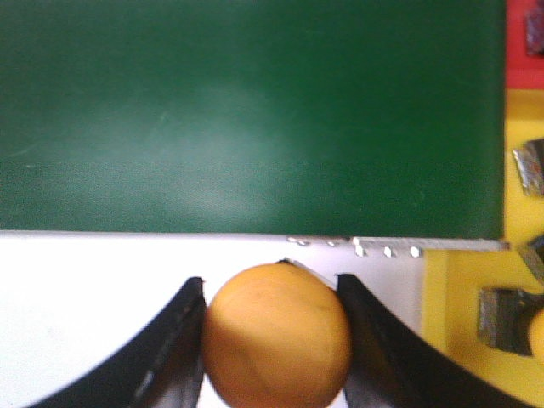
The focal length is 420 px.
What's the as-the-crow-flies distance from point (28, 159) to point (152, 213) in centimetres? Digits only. 7.5
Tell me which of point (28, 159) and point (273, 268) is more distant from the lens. point (28, 159)
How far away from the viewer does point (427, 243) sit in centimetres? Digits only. 21.4
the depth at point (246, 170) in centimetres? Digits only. 22.3
